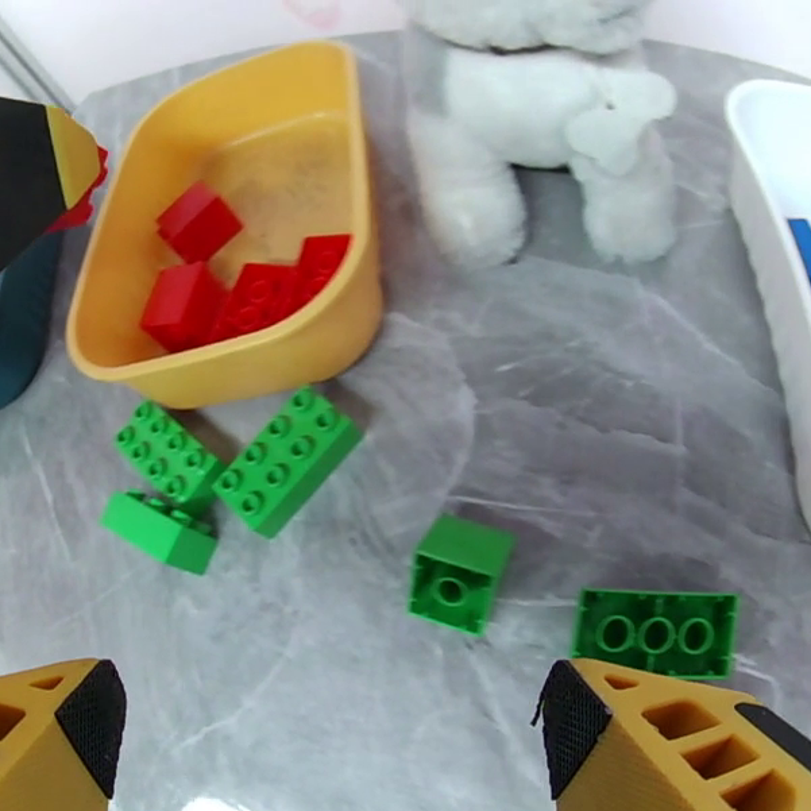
Operator: Taking the red lego seen at (199,223) as the reference point, is the small green lego seen at (460,559) to the right or to the left in the picture?
Robot: Right.
Operator: If the robot picked up the red lego seen at (199,223) and carried it to the small green lego seen at (460,559), would that object end up farther from the camera or closer to it than where it started?
Robot: Closer.
Operator: With the red lego seen at (199,223) as reference, answer right or left: where is the white container seen at (768,197) in the image?
Robot: Right.
